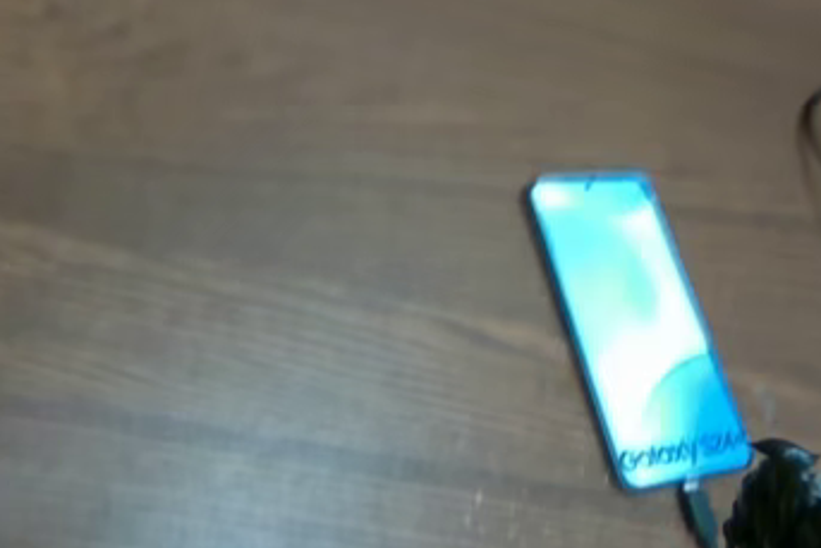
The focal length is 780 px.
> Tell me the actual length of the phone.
15.9 cm.
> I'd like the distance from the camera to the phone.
38.1 cm.
